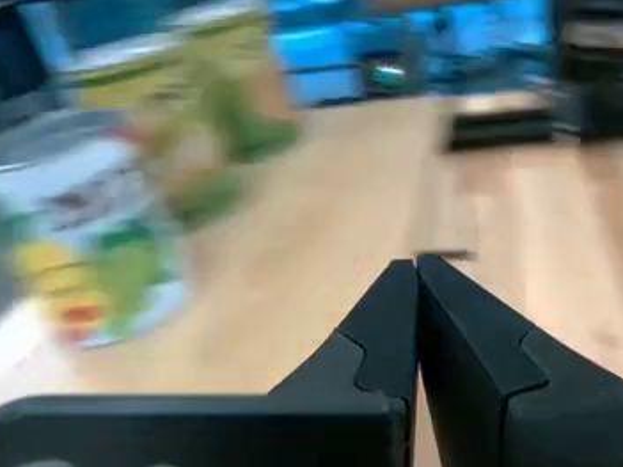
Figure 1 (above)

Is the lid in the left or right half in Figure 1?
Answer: left
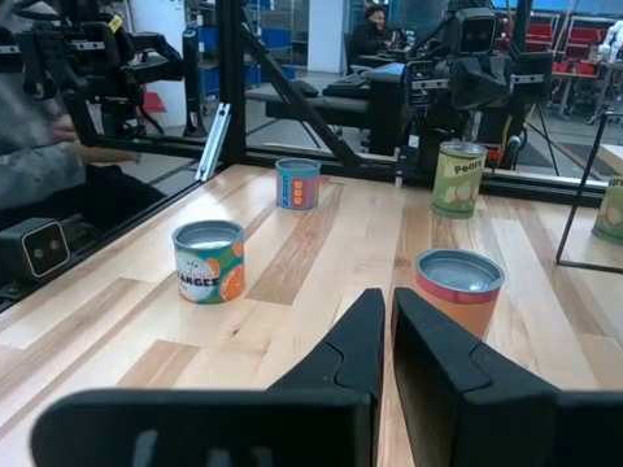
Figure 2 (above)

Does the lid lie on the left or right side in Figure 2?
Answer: right
